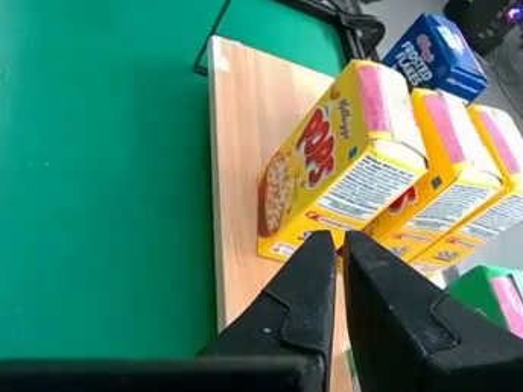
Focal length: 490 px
which nearer the shelf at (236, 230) vs the boxes ... boxes
the boxes len (centimeters) ... 13.9
